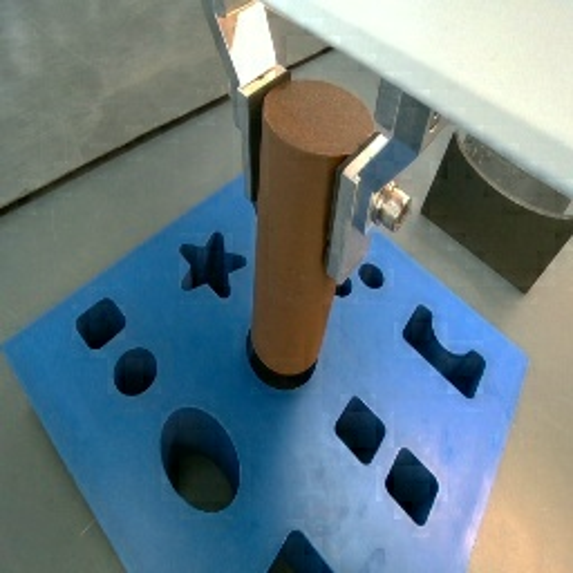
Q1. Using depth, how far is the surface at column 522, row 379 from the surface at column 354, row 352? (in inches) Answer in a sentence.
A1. Measured point to point, the surface at column 522, row 379 and the surface at column 354, row 352 are 4.4 in apart.

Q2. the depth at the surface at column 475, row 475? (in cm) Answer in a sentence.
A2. The z-distance from the camera to the surface at column 475, row 475 is 18.6 cm.

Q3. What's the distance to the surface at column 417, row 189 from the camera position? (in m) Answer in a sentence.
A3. From where the picture was taken, the surface at column 417, row 189 is about 0.403 m away.

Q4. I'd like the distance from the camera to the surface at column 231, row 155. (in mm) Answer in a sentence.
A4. Looking through the camera, the surface at column 231, row 155 is about 382 mm away.

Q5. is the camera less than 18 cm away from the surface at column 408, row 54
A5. yes

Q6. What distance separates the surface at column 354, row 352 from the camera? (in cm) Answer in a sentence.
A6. Measured from the camera, the surface at column 354, row 352 is 21.6 cm away.

